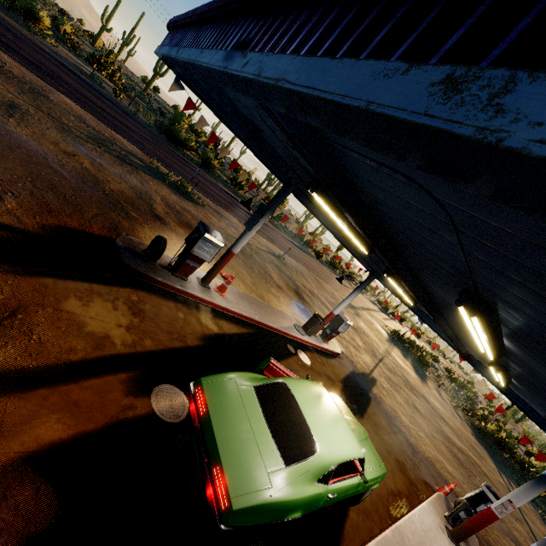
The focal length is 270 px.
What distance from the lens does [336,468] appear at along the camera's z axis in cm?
563

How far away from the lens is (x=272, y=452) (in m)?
3.68

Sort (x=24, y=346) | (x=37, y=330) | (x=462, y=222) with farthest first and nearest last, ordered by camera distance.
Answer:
(x=37, y=330) → (x=24, y=346) → (x=462, y=222)

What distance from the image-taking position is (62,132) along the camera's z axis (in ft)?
30.8

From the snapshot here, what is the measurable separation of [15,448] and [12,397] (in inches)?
23.7

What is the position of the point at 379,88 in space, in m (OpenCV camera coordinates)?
(0.38, -0.66, 0.97)

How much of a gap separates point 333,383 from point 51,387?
29.5 ft

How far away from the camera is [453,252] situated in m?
2.52

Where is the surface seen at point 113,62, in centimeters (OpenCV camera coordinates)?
(-2284, -3019, 3919)

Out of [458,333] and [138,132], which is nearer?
[458,333]

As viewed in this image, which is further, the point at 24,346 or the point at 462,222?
the point at 24,346

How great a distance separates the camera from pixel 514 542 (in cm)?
1145

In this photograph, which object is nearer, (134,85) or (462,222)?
(462,222)

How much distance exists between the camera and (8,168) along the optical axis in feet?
19.7

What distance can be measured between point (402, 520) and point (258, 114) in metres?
9.14

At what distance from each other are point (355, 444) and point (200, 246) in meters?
5.43

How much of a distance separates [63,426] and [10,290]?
88.4 inches

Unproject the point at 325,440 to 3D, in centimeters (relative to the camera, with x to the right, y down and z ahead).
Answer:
(80, 255, 414)

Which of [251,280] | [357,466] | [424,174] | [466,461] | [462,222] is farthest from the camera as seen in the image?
[466,461]

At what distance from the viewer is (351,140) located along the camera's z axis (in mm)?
1300

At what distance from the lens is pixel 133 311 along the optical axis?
5449 mm

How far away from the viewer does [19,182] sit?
5.91 metres

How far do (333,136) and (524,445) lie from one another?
70.1 metres
